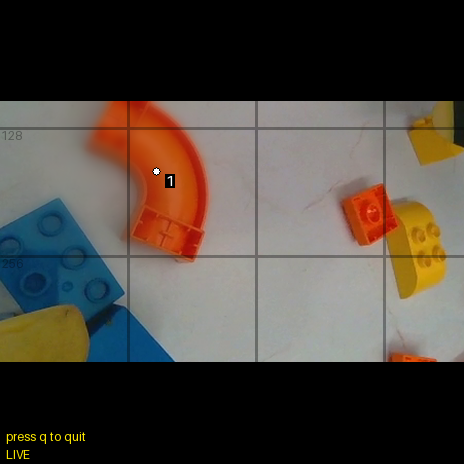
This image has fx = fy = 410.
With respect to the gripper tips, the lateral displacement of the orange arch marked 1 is 61 mm to the left.
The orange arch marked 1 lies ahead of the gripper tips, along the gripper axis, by 105 mm.
